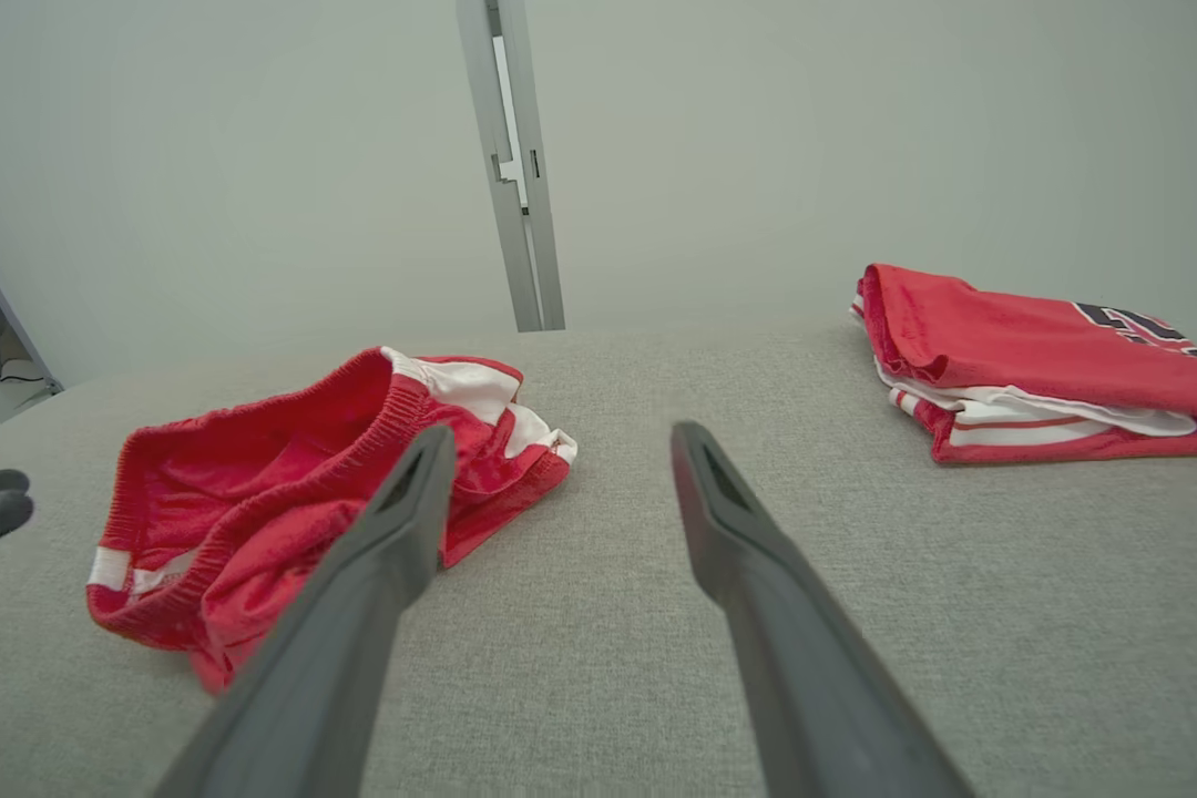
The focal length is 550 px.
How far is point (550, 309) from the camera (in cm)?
83.7
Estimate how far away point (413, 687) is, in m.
0.22
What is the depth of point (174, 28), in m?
0.72
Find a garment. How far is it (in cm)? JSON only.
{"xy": [245, 480], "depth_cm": 27.3}
